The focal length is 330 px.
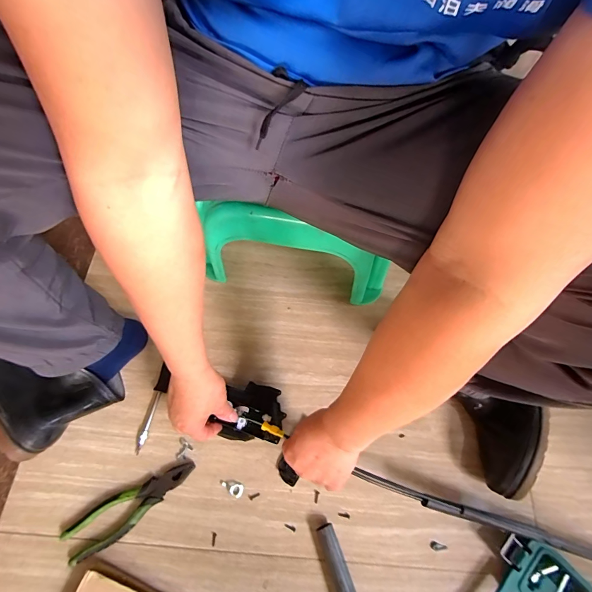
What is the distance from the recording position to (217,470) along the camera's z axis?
0.519m

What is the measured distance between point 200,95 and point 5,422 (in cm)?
51.5

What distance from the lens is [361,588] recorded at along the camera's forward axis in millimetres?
467

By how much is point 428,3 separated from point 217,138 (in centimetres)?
18.9

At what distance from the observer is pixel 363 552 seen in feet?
1.587

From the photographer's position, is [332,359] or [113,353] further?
[332,359]

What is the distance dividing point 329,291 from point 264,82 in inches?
16.15

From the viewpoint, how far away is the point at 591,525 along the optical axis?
0.500 meters

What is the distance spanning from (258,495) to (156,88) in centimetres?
53.1

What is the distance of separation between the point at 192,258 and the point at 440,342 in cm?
23.5

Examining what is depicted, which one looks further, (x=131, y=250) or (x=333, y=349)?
(x=333, y=349)

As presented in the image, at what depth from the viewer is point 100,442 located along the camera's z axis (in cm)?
53.6

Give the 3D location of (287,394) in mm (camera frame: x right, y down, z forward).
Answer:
(-15, 168, 566)

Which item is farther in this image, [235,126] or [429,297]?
[235,126]

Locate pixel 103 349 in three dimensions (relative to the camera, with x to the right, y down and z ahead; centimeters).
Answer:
(-28.9, 8.0, 49.6)

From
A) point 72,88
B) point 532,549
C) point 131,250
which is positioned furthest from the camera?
point 532,549

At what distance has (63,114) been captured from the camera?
213mm

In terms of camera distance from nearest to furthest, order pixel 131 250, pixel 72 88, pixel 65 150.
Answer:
pixel 72 88 < pixel 65 150 < pixel 131 250

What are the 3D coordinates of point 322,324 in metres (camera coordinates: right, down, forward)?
(0.050, 0.053, 0.615)

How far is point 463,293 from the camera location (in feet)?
0.686

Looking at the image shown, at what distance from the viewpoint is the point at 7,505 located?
19.54 inches

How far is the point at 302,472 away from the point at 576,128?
40.2cm

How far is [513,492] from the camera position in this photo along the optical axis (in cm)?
46.1
